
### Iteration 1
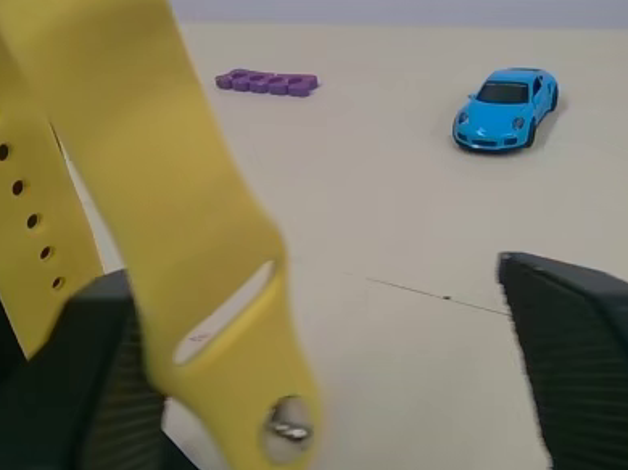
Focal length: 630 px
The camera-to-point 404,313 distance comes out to 259 millimeters.

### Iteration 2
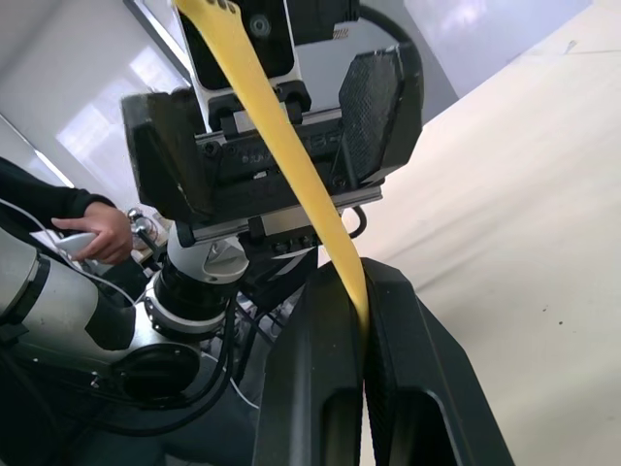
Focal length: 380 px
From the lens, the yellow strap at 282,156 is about 64 millimeters away.
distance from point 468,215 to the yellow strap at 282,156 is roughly 303 millimeters
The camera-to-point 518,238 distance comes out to 268 millimeters.

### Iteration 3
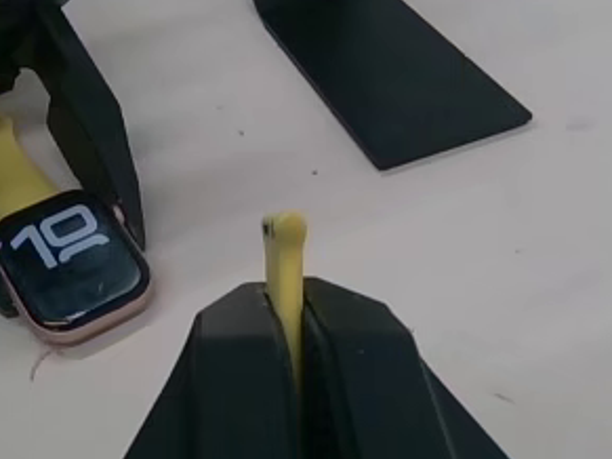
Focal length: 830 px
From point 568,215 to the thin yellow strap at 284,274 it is 171 millimeters.
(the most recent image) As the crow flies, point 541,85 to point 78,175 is 155 millimeters.
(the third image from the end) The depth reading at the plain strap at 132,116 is 70 millimeters.
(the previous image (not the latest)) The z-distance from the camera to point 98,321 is 279 millimeters.
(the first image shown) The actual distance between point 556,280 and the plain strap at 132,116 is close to 59 millimeters.
